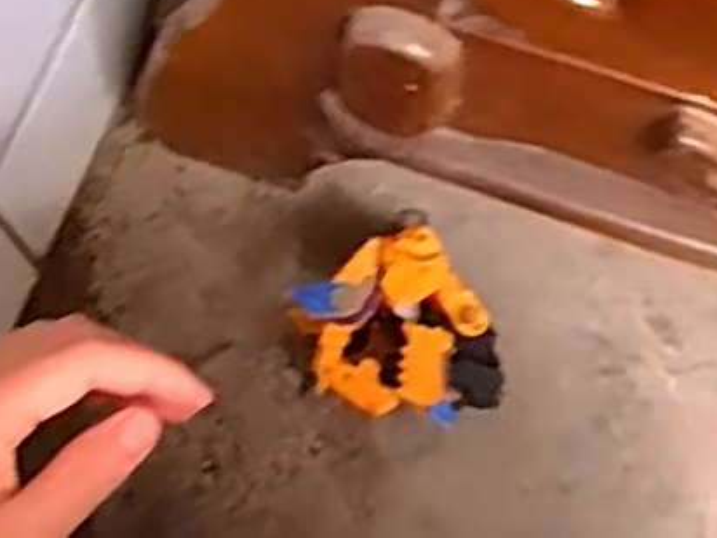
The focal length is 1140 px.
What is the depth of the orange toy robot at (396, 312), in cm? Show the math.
Endpoints: (377, 234), (446, 426)
Real span ≈ 13.0 cm
Span in the image = √((446 - 377)² + (426 - 234)²) = 204 px
Depth = focal length · real span / span in the image = 1140 · 13.0 / 204 = 72.6 cm
